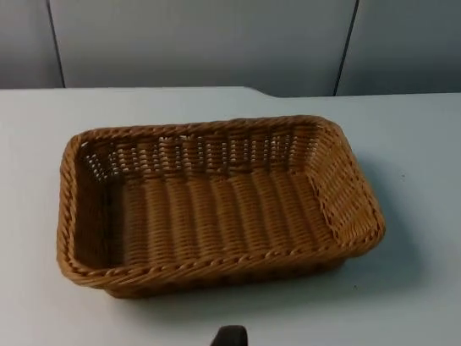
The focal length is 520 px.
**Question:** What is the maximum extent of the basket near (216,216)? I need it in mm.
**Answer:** 297 millimetres

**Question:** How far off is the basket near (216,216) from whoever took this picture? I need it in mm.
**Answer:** 560 millimetres

